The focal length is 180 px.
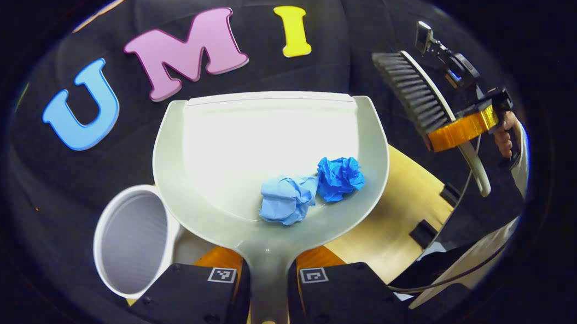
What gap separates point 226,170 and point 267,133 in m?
0.052

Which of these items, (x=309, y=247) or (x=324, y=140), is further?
(x=324, y=140)

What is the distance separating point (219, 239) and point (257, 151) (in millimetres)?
89

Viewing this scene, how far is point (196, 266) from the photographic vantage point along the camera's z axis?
2.59 inches

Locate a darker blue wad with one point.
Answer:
(339,178)

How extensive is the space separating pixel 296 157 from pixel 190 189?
3.90 inches

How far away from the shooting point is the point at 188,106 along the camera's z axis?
0.481 ft

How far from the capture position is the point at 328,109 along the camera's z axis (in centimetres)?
15.7

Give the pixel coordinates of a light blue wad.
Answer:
[287,198]

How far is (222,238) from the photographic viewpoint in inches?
4.10

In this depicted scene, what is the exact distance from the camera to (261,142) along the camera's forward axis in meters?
0.151

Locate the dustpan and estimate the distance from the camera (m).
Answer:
(268,148), 0.151 m

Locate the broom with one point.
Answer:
(419, 94)

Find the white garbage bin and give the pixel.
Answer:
[134, 240]

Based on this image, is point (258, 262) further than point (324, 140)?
No

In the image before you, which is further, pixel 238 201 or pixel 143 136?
pixel 143 136

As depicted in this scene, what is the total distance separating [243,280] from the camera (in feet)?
0.224

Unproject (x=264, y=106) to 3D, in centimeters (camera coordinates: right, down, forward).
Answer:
(-2.1, -5.8, 15.1)

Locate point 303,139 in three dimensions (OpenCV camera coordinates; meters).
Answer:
(0.014, -0.023, 0.154)

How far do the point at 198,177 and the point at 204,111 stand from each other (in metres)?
0.074

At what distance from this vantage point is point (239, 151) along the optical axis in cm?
14.8

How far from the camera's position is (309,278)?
0.064 m
